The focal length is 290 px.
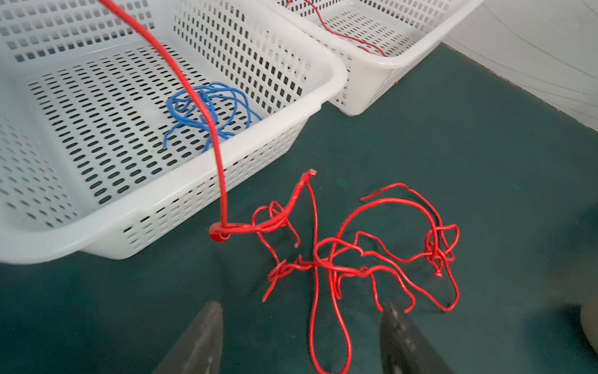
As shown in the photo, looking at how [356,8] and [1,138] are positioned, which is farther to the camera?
[356,8]

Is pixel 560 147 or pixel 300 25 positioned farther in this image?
pixel 560 147

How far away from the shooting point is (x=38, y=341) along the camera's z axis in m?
0.206

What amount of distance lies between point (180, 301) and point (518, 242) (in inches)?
12.54

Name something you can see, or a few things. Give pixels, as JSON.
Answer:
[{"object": "red cable", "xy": [321, 19]}]

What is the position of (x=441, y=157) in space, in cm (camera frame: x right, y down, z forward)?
(17.4, -3.5, 35.0)

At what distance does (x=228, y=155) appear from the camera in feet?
0.578

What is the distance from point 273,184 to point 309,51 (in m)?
0.129

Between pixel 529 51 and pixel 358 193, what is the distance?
442mm

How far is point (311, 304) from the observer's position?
0.793ft

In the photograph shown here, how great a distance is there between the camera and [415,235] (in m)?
0.288

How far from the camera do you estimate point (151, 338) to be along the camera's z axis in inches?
8.49

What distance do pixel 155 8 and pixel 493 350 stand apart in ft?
1.711

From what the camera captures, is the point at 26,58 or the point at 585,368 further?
the point at 26,58

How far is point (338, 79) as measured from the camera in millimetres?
240

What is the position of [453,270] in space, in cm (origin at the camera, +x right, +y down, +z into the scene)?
(14.1, 6.9, 27.3)

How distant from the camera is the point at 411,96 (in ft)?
1.359

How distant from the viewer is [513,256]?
0.946 feet
